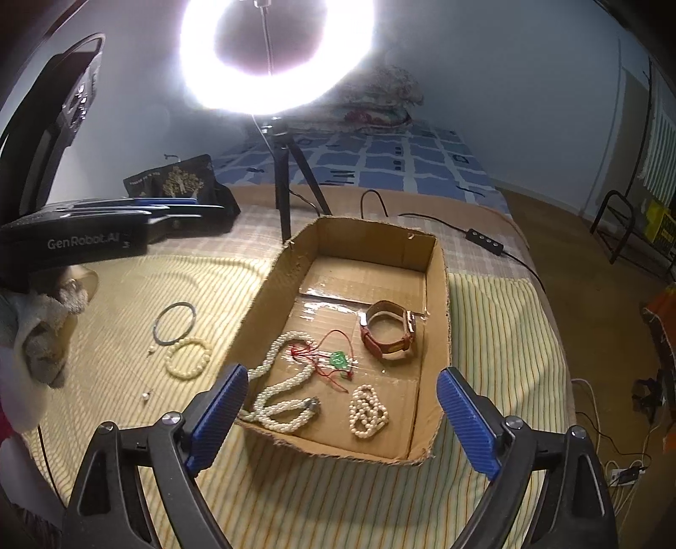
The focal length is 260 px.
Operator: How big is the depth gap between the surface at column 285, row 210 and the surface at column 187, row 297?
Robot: approx. 61 mm
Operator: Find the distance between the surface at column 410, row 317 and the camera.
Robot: approx. 258 mm
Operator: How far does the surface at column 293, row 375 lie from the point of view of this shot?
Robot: approx. 245 mm
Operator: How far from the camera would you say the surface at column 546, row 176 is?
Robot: approx. 1191 mm
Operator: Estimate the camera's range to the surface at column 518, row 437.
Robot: approx. 61 mm
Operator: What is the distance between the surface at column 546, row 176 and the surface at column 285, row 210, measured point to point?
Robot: approx. 1798 mm
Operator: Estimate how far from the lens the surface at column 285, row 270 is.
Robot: approx. 292 mm
